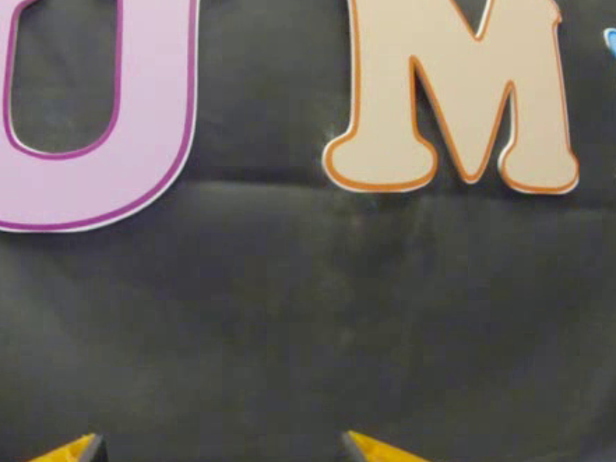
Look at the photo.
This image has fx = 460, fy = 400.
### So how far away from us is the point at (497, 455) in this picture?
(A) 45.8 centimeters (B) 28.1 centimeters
(A) 45.8 centimeters

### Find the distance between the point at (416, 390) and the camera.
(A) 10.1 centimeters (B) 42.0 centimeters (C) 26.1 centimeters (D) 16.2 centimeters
(B) 42.0 centimeters

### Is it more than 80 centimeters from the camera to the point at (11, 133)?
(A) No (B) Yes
(A) No

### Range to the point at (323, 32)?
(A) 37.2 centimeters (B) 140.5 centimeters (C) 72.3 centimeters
(A) 37.2 centimeters

